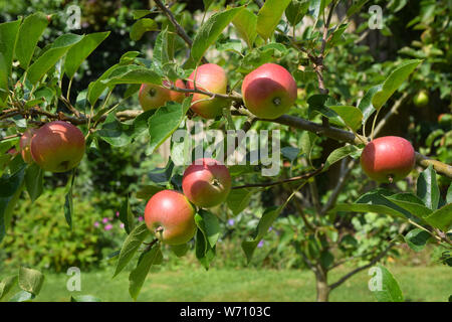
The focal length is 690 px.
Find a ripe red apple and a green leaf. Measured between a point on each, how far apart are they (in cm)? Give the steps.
Ripe red apple: at (388, 159), depth ~ 84.8 cm
Green leaf: at (29, 37), depth ~ 85.9 cm
Offset in the image plane ~ 46.8 cm
Depth offset = 85.9 - 84.8 = 1.1 cm
Total distance = sqrt(offset in the image plane**2 + depth offset**2) = sqrt(46.8**2 + 1.1**2) = 46.8 cm
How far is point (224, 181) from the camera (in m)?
0.843
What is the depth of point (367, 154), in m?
0.865
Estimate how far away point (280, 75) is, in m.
0.812
